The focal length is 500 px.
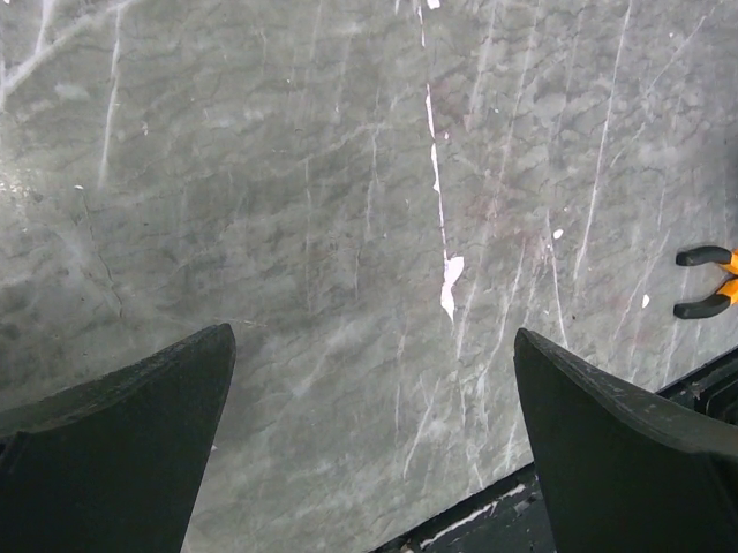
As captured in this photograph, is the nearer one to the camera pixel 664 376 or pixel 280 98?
pixel 280 98

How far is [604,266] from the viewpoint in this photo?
31.2cm

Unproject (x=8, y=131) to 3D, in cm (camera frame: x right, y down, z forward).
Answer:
(-11.2, -4.5, 15.8)

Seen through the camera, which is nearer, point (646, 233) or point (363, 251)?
point (363, 251)

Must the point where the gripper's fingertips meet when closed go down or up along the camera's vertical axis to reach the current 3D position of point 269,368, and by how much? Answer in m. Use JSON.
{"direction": "down", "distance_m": 0.019}

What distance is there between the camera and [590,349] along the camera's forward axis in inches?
12.33

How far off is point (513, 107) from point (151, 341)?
0.208 meters

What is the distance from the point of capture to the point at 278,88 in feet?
0.651

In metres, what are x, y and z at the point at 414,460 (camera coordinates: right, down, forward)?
(0.023, 0.093, 0.250)

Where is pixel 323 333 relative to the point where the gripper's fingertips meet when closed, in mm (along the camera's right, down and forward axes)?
(-21, 6, 69)

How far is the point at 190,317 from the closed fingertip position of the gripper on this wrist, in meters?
0.079

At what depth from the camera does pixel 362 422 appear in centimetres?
23.3

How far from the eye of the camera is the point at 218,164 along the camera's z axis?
19.0 cm

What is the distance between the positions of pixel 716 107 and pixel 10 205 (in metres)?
0.441

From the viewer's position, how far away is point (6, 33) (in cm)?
15.6

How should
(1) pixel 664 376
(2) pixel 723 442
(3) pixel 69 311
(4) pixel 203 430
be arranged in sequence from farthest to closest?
(1) pixel 664 376
(3) pixel 69 311
(4) pixel 203 430
(2) pixel 723 442

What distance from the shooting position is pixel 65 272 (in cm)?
16.9

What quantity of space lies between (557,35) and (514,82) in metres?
0.045

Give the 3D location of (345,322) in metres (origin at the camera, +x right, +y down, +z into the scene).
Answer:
(-0.010, 0.020, 0.223)

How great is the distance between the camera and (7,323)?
16.3 cm

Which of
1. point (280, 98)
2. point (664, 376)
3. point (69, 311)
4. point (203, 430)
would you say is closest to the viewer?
point (203, 430)

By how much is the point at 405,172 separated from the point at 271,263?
7.6cm

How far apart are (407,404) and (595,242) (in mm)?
162

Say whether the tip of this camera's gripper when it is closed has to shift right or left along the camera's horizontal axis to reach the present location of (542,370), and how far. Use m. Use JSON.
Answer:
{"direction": "right", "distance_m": 0.042}

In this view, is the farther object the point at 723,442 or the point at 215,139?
the point at 215,139

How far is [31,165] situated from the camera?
16.2 cm
